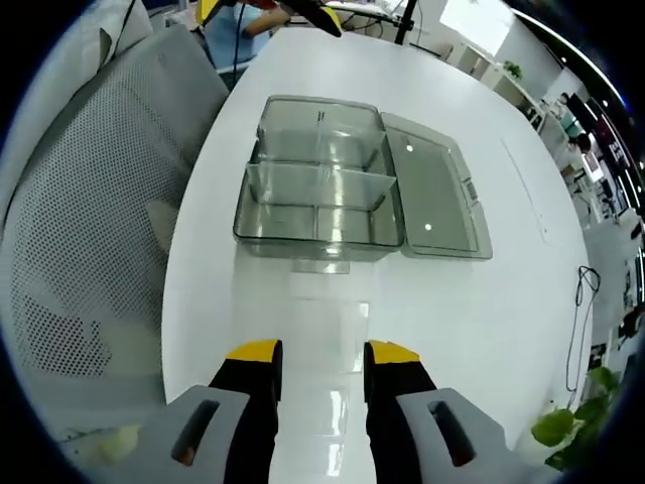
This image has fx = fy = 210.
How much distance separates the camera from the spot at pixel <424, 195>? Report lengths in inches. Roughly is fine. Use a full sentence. Along the camera's viewing axis, the spot at pixel <424, 195> is 7 inches out.
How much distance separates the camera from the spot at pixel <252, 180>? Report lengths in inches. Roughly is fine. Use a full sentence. Along the camera's viewing axis, the spot at pixel <252, 180> is 6 inches out.
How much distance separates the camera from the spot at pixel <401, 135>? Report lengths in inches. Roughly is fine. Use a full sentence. Along the camera's viewing axis, the spot at pixel <401, 135> is 8 inches out.
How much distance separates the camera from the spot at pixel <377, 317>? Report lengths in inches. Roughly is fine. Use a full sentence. Along the camera's viewing axis, the spot at pixel <377, 317> is 7 inches out.
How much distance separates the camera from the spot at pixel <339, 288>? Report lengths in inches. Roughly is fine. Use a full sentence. Along the camera's viewing axis, the spot at pixel <339, 288> is 7 inches out.
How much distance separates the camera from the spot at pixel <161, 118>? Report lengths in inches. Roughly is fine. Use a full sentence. Along the camera's viewing axis, the spot at pixel <161, 118> is 6 inches out.
